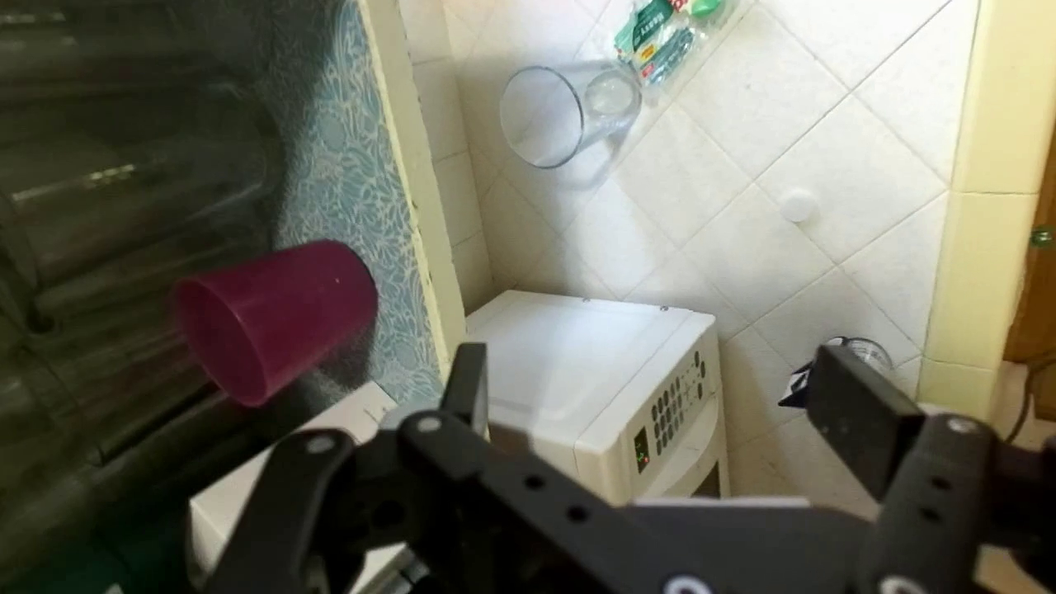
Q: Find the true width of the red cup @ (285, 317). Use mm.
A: 68 mm, roughly.
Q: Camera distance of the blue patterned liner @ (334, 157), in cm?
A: The depth is 32.6 cm.
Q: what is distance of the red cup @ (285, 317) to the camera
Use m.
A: Depth: 0.303 m.
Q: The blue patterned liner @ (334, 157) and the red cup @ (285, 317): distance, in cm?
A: About 9.0 cm apart.
